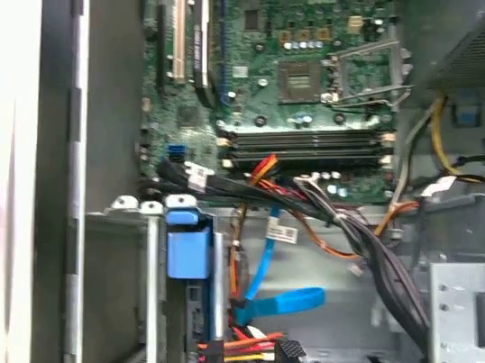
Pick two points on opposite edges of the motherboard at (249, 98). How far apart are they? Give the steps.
True size ≈ 24.5 cm
Edge pixels: (144, 96), (400, 102)
Apparent size = √((400 − 144)² + (102 − 96)²) = 256 px
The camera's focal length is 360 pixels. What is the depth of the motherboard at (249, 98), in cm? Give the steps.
Depth = focal length × true size ÷ apparent size = 360 × 24.5 ÷ 256 = 34.5 cm
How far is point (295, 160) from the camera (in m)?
0.32
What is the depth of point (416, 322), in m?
0.22
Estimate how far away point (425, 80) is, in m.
0.29
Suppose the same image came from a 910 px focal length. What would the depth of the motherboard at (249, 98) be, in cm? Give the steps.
Depth = focal length × true size ÷ apparent size = 910 × 24.5 ÷ 256 = 87.1 cm
